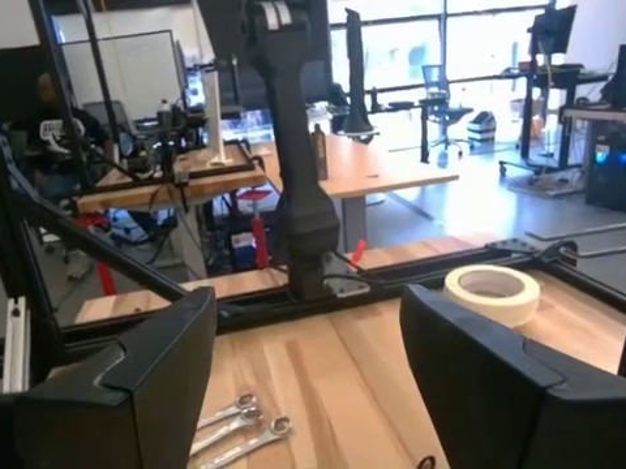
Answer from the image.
The distance from the camera to point [129, 25] minus the distance to point [104, 197] comes out to 2.30 m.
Given point [540, 361] and point [532, 28], the farther one from the lens is point [532, 28].
The camera sees point [601, 60] at a depth of 3.35 m.
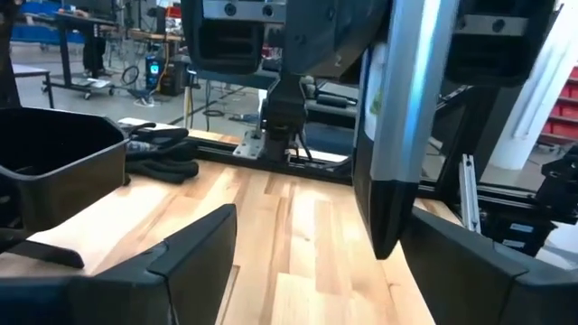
The distance from the camera to point [340, 101] minus the distance to point [26, 162] comes out to 0.81 m.
Given point [29, 168] and point [214, 195], the farther one from the lens is point [214, 195].
The camera sees point [150, 244] at a depth of 0.35 m.
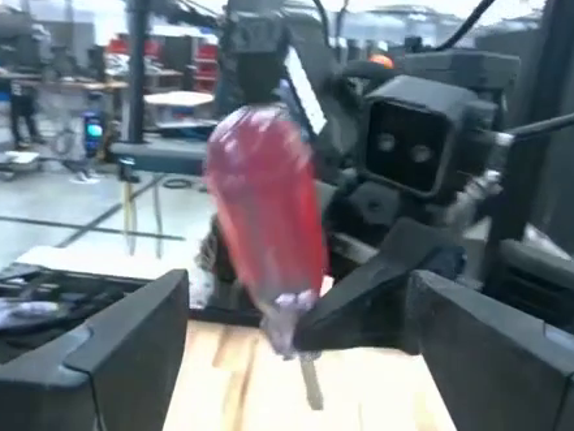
The distance from the camera to point [103, 182] minus the distance to point [220, 404] comes out to 3.53 m.
Given point [14, 111] and point [271, 296], the farther one from the lens is point [14, 111].
The camera sees point [339, 340] at a depth of 0.16 m.
